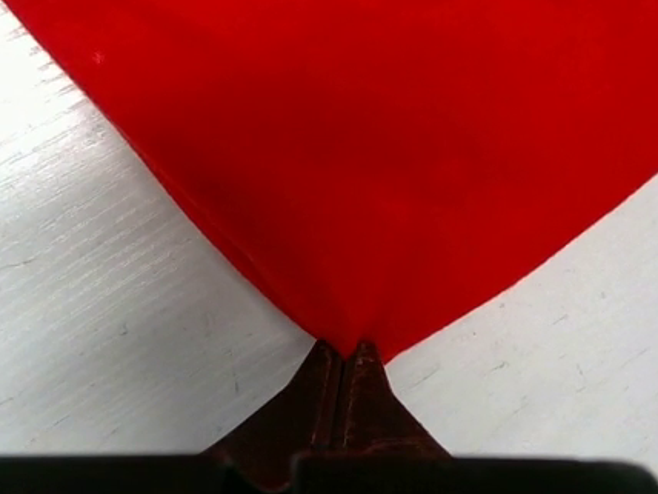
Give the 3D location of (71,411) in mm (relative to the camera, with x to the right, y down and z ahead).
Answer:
(-60, 38, 142)

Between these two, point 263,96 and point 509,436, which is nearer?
point 263,96

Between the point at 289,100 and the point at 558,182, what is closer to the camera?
the point at 289,100

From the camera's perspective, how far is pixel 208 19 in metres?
0.128

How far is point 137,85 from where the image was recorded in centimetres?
12.8

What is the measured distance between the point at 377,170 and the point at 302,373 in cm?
5.3

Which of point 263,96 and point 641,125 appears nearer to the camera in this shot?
point 263,96

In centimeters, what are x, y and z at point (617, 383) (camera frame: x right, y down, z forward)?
(9.4, 4.5, 18.8)

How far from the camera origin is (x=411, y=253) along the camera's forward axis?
152mm

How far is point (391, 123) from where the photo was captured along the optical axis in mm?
143

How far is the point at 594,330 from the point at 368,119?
9.9cm

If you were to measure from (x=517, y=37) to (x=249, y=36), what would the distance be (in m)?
0.065

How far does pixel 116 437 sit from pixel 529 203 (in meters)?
0.121

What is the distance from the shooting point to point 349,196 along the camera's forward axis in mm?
144

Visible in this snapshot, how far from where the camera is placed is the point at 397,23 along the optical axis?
138mm

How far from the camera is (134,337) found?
0.142 metres

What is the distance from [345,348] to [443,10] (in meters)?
0.084

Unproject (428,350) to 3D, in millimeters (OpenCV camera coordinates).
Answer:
(28, 29, 165)

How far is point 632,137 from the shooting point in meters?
0.166

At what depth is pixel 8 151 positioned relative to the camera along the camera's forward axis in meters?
0.128

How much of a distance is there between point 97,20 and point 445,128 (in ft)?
0.258
